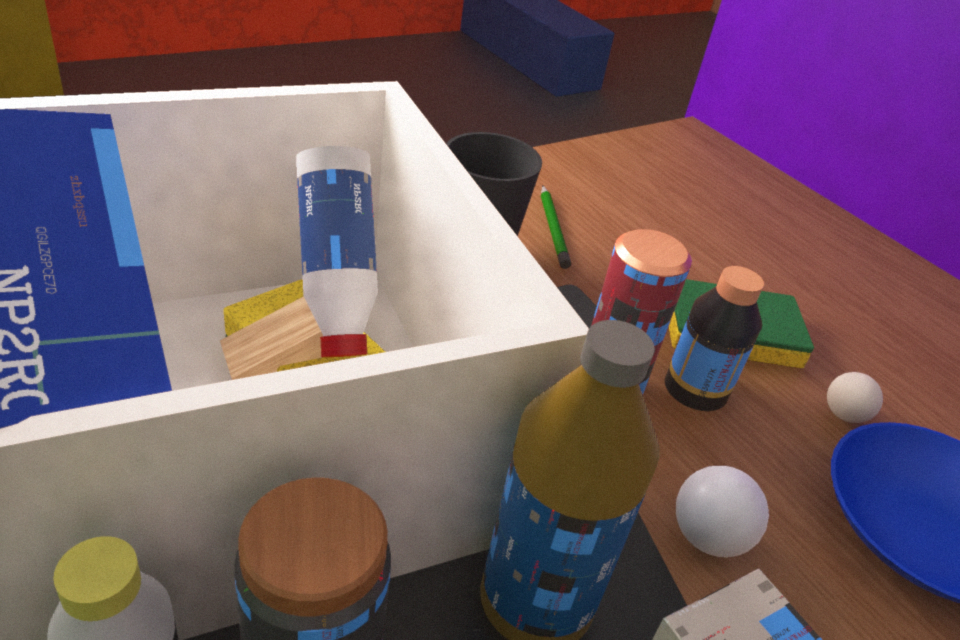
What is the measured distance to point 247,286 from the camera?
651 millimetres

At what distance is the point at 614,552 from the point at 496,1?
2.818 m

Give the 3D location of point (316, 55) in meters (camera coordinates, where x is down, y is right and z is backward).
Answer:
(-0.919, -0.568, -2.782)

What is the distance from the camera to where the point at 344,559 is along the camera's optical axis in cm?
32.5

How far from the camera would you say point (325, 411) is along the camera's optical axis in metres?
0.360

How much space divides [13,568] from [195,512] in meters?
0.076

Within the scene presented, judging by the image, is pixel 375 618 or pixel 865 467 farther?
pixel 865 467

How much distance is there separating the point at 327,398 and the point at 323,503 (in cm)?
4.5

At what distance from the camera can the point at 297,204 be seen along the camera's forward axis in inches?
24.47

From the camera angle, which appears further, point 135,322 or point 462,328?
point 462,328

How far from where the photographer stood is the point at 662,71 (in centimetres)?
311.6

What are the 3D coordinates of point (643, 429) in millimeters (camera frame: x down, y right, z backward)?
(50, 75, -366)

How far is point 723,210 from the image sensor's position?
34.49 inches

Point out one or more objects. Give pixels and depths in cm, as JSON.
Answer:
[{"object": "jar", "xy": [313, 564], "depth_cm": 32.2}, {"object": "ball", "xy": [722, 511], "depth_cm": 48.4}]

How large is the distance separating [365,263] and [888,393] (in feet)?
1.492

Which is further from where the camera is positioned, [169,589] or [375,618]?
[169,589]

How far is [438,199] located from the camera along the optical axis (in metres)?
0.529

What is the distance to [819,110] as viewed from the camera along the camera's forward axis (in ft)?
2.987
